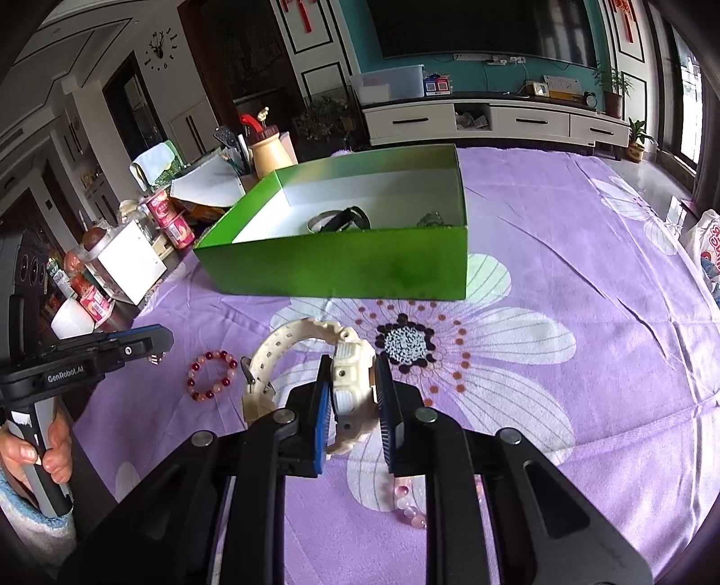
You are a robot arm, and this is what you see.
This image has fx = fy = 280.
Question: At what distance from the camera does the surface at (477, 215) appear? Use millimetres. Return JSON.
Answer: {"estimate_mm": 306}

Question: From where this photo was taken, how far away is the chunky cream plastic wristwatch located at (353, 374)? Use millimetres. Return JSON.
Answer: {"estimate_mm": 100}

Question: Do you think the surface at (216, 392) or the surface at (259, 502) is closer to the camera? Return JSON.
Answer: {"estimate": "surface at (259, 502)"}

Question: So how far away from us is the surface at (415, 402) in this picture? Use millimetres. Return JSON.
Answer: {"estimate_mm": 82}

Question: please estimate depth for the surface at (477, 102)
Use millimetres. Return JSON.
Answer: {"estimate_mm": 1405}

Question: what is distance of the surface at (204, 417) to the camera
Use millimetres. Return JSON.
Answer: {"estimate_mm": 198}

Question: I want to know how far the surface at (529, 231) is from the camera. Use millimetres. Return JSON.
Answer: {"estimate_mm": 265}

